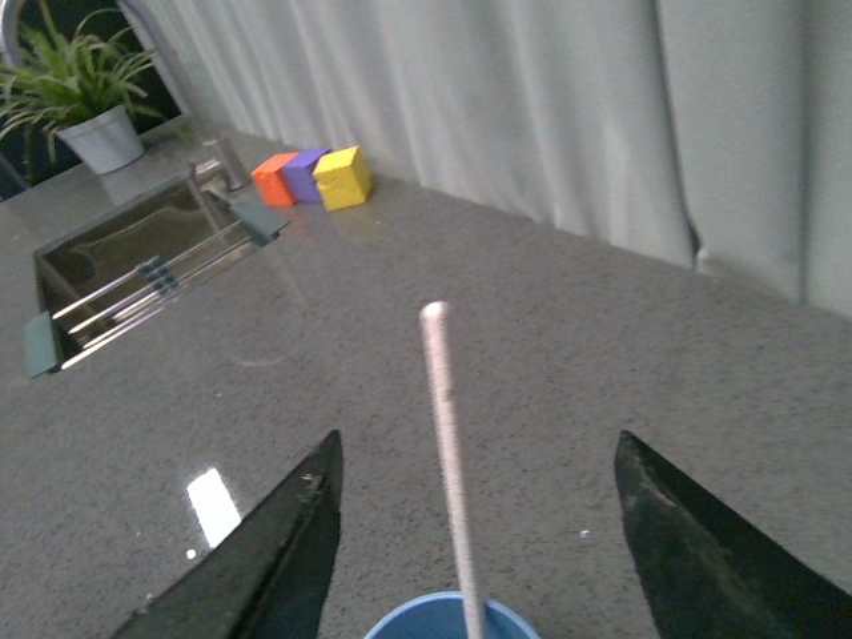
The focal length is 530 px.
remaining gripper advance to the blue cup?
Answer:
3.8 centimetres
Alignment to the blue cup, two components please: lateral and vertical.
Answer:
Left: 0.7 centimetres, then down: 11.9 centimetres
